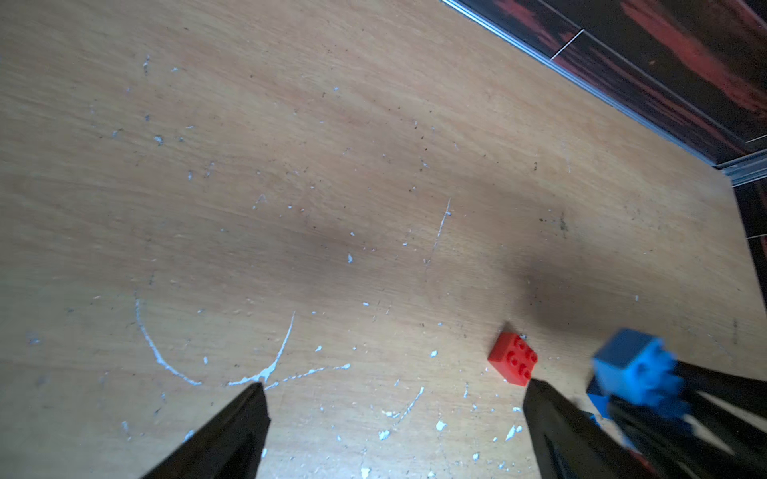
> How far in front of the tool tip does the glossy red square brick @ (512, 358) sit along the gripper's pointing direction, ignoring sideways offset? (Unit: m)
Approx. 0.110 m.
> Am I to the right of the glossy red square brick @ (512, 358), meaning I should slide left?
No.
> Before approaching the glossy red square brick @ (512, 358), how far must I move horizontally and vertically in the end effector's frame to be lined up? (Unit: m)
0.109 m to the right / 0.109 m down.
